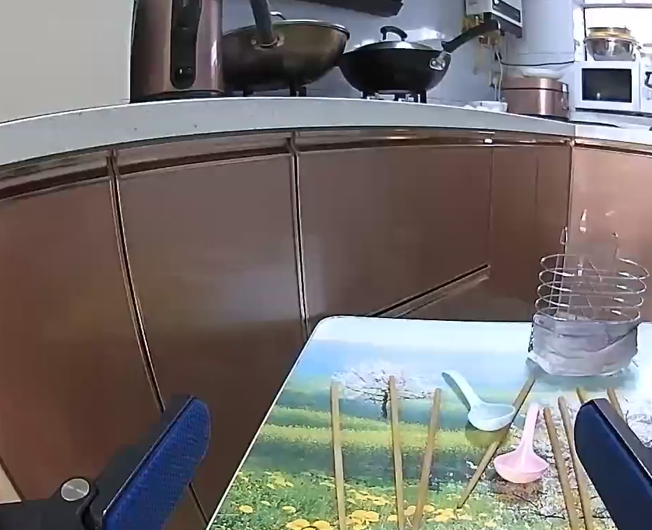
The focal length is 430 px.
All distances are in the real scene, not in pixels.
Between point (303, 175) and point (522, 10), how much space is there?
6.130 feet

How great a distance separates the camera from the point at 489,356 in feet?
1.793

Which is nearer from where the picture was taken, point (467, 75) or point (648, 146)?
point (648, 146)

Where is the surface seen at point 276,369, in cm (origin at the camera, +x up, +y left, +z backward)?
(-16.4, 8.1, -66.7)

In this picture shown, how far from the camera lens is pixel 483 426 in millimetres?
391

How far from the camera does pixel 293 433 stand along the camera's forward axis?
0.430m

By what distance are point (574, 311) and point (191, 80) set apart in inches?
22.98

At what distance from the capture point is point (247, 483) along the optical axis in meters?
0.360

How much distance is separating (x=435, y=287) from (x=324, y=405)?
501 mm

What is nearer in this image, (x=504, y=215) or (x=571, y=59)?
(x=504, y=215)

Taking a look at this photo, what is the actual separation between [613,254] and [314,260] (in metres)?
1.176

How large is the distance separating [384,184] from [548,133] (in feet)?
2.412

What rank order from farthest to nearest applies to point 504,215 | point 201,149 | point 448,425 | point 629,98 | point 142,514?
1. point 629,98
2. point 504,215
3. point 201,149
4. point 448,425
5. point 142,514

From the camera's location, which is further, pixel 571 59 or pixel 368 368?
pixel 571 59

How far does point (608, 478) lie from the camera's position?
3.02 inches

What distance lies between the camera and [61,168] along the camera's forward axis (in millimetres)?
409

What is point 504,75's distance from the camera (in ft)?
5.631

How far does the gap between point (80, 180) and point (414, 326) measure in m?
0.513

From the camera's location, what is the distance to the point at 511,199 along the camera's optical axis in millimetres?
1056

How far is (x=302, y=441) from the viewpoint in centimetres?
41.7

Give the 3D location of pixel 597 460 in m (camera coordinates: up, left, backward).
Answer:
(-0.049, -0.066, -0.084)

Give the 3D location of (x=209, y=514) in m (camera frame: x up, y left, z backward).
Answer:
(-0.418, 0.213, -0.626)

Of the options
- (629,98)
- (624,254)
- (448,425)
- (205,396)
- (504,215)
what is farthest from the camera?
(629,98)
